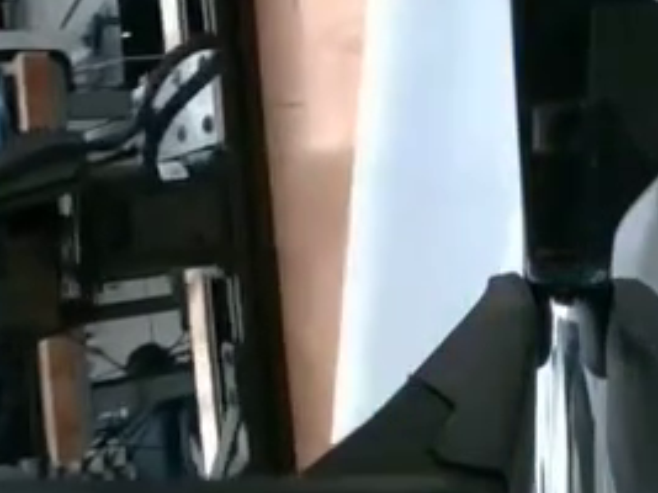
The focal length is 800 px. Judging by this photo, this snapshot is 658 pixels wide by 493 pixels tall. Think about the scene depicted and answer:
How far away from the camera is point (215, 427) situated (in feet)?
1.561

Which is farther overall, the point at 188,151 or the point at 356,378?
the point at 188,151

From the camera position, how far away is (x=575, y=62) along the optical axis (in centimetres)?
7.7

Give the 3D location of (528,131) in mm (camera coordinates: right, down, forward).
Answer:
(21, -12, 83)

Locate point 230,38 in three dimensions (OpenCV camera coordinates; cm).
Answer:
(-4.8, -10.5, 41.4)

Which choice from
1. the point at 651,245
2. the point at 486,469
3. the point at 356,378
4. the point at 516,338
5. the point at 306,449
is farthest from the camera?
the point at 306,449

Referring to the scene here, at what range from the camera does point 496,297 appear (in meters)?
0.092

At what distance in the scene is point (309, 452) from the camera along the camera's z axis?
41.3 centimetres

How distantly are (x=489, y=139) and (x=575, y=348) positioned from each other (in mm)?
123

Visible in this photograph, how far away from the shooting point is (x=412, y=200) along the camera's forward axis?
211mm

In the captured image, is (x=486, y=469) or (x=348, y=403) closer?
(x=486, y=469)

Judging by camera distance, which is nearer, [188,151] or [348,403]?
[348,403]

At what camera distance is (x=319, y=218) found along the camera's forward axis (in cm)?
36.9

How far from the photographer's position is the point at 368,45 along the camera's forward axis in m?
0.192

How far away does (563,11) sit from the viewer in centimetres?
7.5

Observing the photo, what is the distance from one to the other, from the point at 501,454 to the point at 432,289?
165 mm

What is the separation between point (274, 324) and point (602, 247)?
1.123ft

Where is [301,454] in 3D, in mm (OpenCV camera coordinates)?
(-11, 104, 423)

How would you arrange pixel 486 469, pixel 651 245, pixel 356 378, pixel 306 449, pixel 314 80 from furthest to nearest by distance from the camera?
pixel 306 449 > pixel 314 80 > pixel 356 378 > pixel 651 245 > pixel 486 469

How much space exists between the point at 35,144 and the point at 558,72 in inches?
14.23

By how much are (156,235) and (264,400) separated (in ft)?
0.322

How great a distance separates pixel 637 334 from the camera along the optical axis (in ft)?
0.269

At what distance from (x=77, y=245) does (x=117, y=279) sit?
0.025 m
